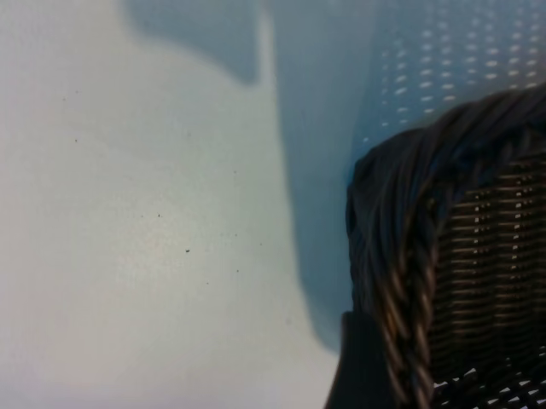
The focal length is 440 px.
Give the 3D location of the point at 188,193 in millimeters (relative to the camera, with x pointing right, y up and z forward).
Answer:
(-40, 0, 195)

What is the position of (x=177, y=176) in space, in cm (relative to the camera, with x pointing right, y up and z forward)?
(-4.4, 0.7, 19.1)

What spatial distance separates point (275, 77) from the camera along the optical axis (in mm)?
183

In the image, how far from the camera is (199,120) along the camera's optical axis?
0.604 feet

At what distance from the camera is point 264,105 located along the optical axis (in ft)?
0.612

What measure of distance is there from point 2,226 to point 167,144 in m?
0.076

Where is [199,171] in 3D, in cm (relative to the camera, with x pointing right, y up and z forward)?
(-3.5, 0.9, 19.2)

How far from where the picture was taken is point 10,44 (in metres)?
0.162

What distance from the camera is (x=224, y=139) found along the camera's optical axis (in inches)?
7.44

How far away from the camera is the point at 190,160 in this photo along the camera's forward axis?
0.622 feet

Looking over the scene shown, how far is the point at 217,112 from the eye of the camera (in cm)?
18.4

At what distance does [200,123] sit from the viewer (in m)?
0.185

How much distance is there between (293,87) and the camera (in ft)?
0.611
